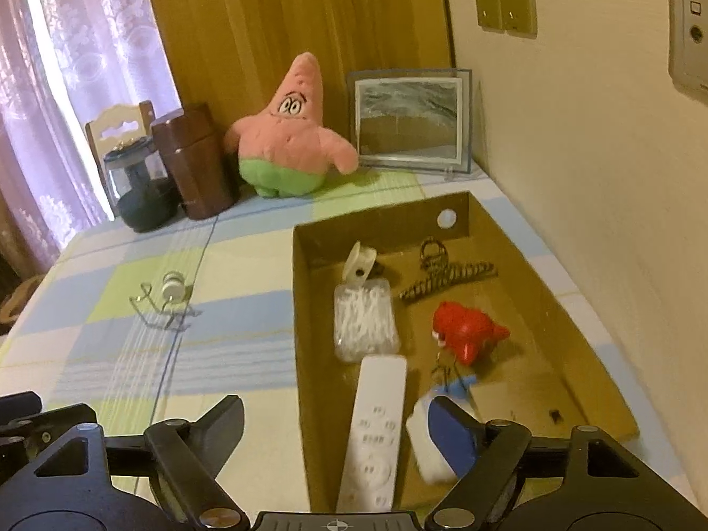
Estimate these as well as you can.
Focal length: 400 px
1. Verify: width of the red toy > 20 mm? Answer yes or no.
Yes.
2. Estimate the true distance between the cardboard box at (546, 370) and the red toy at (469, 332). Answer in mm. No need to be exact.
82
